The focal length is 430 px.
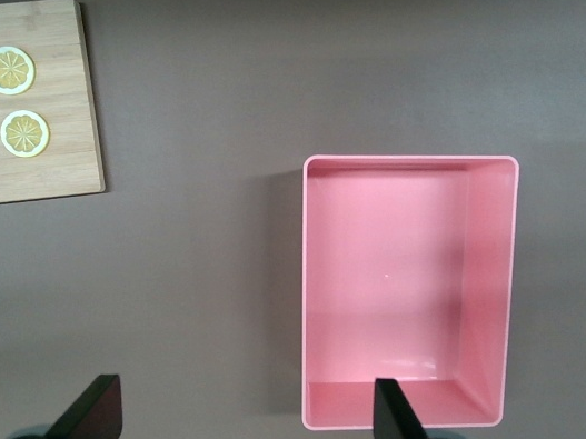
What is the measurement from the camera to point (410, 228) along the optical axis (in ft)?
1.93

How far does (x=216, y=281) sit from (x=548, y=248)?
45.9cm

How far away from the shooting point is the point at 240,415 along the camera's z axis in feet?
1.96

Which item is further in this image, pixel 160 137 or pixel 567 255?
pixel 567 255

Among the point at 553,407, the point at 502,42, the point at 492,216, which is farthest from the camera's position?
the point at 553,407

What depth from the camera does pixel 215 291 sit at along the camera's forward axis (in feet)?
1.91

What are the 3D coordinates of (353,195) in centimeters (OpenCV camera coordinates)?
(8.0, -3.2, 57.9)

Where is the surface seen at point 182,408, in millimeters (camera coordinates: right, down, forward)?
(-155, 266, 592)

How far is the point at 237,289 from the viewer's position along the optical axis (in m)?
0.58

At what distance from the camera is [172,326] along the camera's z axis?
1.907 ft

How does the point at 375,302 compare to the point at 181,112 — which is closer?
the point at 181,112

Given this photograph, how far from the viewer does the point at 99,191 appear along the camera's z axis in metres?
0.55

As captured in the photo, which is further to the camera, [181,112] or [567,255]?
[567,255]

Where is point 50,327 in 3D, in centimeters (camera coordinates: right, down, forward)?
(-33.2, 14.8, 57.2)

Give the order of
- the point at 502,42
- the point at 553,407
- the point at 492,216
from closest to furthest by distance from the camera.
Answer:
the point at 492,216 < the point at 502,42 < the point at 553,407

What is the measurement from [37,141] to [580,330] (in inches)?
30.69

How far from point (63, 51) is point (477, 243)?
580mm

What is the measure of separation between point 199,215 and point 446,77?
372 millimetres

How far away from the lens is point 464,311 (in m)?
0.60

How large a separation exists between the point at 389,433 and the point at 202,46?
533 mm

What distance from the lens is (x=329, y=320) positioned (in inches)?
23.32

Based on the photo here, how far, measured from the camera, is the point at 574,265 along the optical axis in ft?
1.98

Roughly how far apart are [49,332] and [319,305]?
0.37 metres
